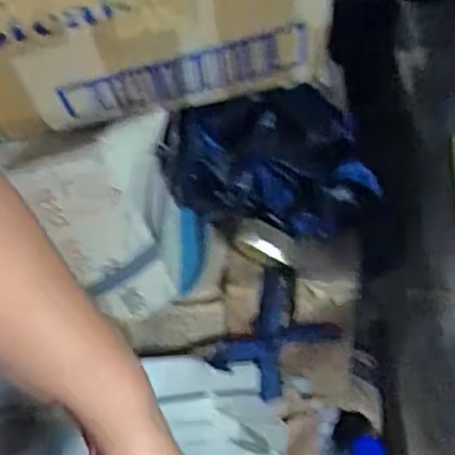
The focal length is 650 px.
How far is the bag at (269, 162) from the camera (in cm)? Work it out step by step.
Opposite edges: (161, 169), (371, 170)
Real size ≈ 16.9 cm
Size in pixels = √((371 − 161)² + (170 − 169)²) = 210 px
Distance = focal length × real size / size in pixels = 650 × 16.9 / 210 = 52.3 cm
